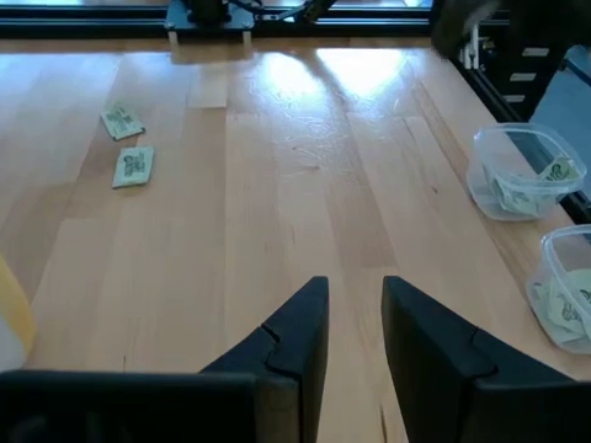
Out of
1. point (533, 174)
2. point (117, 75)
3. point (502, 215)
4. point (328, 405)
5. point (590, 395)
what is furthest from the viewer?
point (117, 75)

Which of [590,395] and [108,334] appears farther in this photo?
[108,334]

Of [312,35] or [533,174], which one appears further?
[312,35]

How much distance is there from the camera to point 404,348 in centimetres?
8.3

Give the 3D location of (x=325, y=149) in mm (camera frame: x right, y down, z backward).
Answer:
(33, -78, -433)

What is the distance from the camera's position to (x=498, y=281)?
0.323 metres

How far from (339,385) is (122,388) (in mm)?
249

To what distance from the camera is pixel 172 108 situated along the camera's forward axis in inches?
18.65

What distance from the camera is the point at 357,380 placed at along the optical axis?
265 mm

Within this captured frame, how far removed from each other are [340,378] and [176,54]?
0.497 meters

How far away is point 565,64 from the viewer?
2335 millimetres

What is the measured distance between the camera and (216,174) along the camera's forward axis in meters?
0.399

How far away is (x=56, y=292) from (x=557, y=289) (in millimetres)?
368

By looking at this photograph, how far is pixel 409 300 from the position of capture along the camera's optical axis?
87mm

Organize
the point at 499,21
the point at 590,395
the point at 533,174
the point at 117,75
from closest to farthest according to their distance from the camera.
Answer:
the point at 590,395, the point at 533,174, the point at 117,75, the point at 499,21

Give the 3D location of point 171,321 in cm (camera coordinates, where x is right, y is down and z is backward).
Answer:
(-8.9, 7.3, -29.0)

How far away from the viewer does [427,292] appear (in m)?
0.314

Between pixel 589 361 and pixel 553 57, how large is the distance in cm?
58.4

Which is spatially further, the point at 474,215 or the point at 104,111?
the point at 104,111

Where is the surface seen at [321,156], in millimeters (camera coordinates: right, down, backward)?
(28, -68, -423)

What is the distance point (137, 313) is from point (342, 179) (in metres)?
0.225

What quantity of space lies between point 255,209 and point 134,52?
358 millimetres

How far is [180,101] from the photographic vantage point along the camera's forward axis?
1.596 ft
